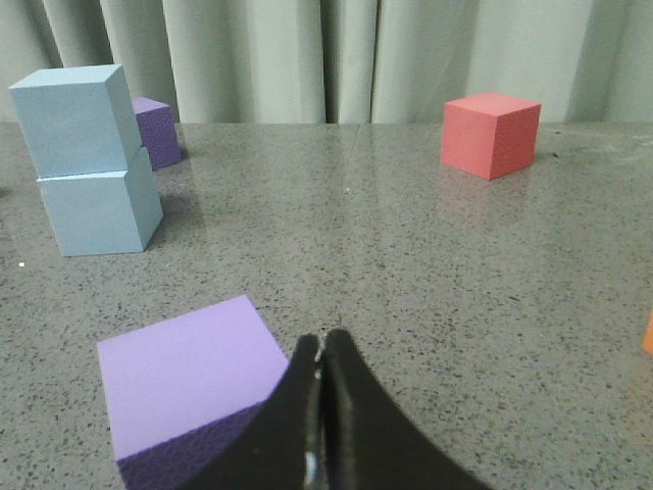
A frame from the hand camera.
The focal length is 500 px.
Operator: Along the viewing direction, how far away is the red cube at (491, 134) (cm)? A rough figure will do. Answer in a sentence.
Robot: It's 44cm away.
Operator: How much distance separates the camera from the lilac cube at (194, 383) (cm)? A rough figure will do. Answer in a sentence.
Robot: I'd say 17cm.
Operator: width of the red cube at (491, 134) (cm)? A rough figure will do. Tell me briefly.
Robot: Close to 9cm.
